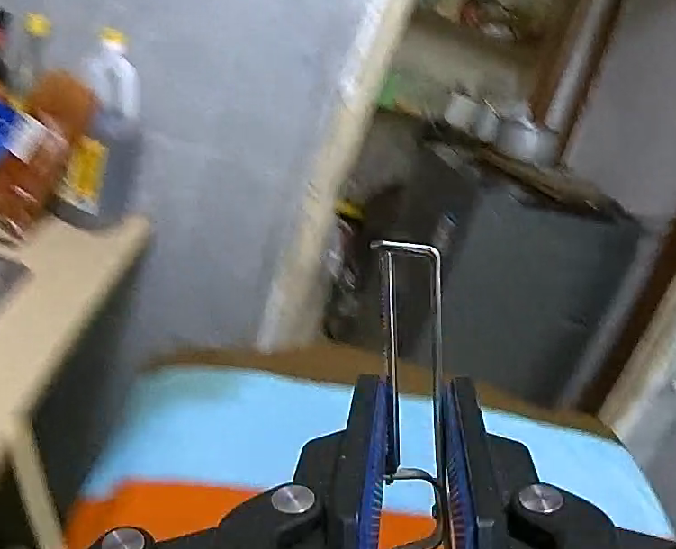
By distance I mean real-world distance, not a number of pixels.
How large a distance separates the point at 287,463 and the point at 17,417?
0.733 ft

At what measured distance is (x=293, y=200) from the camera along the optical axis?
78.5 cm

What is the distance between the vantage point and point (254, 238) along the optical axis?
804mm

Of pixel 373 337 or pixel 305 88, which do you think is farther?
pixel 373 337

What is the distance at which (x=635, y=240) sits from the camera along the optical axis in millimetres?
1281

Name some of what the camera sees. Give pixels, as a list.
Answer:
- thin metal wire utensil (412,307)

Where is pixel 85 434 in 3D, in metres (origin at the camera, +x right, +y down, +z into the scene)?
(-0.475, 0.296, 0.929)

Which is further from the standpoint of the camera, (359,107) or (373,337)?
(373,337)

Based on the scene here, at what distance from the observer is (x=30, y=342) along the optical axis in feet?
1.505

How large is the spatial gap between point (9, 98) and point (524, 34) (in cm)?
185.0

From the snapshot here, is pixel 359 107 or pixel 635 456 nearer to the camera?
pixel 359 107

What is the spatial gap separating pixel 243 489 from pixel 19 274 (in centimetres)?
35.4

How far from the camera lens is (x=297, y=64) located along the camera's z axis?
704mm

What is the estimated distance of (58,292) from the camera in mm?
544

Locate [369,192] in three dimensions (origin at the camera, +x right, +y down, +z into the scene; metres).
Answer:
(0.114, -0.302, 2.027)

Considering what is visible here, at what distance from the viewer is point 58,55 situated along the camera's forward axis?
0.671 metres

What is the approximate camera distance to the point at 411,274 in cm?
149.1

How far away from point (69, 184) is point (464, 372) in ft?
3.407
